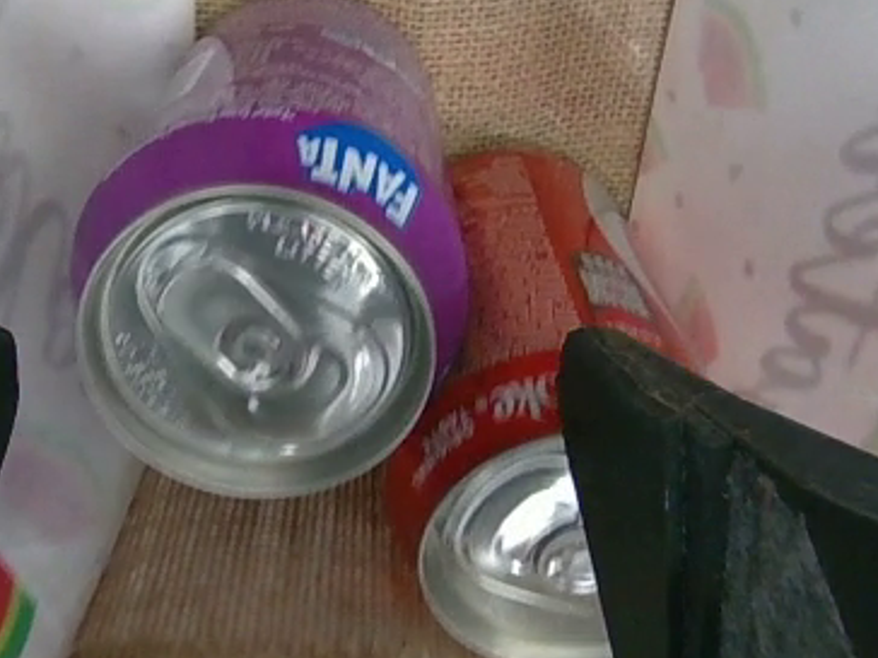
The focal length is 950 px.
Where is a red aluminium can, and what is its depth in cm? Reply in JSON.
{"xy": [478, 490], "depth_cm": 15.4}
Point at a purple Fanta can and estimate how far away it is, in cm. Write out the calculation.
Position in the image: (271, 268)
Edge pixels: (74, 262), (459, 232)
Apparent size = sqrt((459 - 74)^2 + (262 - 232)^2) = 386 px
Actual size ≈ 5.7 cm
Depth = focal length * actual size / apparent size = 950 * 5.7 / 386 = 14.0 cm
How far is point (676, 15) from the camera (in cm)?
21.8
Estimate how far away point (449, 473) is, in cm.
15.4
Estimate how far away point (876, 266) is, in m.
0.149
